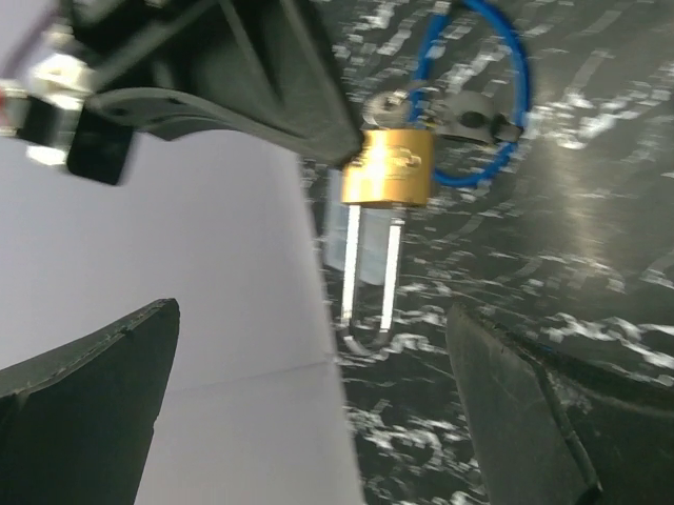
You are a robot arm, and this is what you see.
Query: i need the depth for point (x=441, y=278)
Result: Approximately 0.608 metres
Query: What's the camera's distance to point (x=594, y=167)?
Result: Approximately 0.442 metres
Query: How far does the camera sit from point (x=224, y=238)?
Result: Approximately 0.788 metres
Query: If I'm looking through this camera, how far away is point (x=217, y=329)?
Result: Approximately 0.743 metres
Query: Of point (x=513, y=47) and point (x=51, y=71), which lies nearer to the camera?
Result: Point (x=51, y=71)
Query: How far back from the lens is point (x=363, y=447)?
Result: Approximately 0.772 metres
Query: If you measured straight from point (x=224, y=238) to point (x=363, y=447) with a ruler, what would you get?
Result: Approximately 0.431 metres
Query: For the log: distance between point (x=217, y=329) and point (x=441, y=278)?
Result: Approximately 0.374 metres
